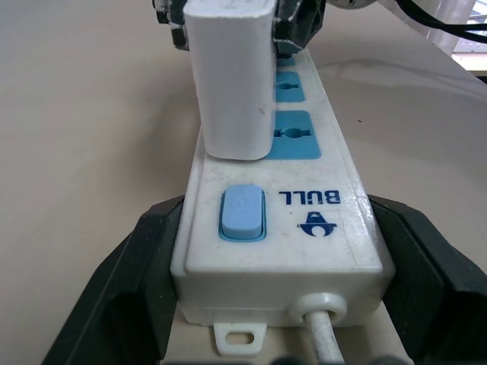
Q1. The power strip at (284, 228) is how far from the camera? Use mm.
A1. 82 millimeters

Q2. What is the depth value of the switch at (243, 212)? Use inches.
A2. 3 inches

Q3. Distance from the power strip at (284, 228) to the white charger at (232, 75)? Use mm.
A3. 43 millimeters

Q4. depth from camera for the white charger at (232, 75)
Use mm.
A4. 76 millimeters

